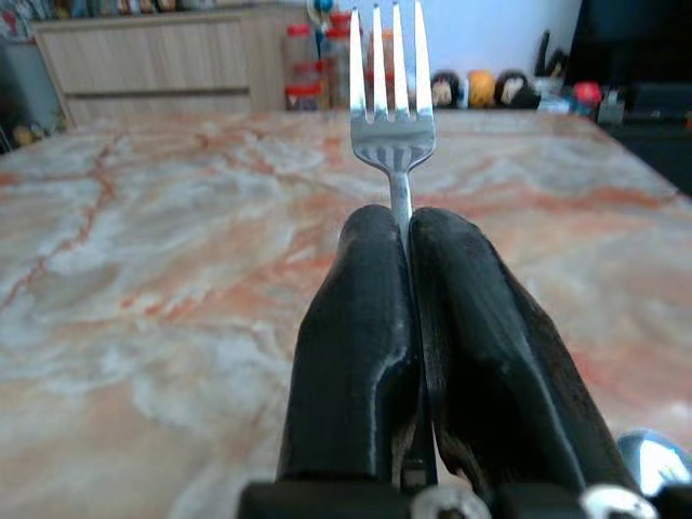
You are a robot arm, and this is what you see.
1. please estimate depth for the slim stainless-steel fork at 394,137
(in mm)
121 mm
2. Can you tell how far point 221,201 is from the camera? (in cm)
43.6 cm
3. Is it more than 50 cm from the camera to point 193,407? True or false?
false
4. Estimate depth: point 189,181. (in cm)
49.2 cm
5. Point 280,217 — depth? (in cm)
39.7 cm
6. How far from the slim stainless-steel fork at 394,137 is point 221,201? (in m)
0.344 m
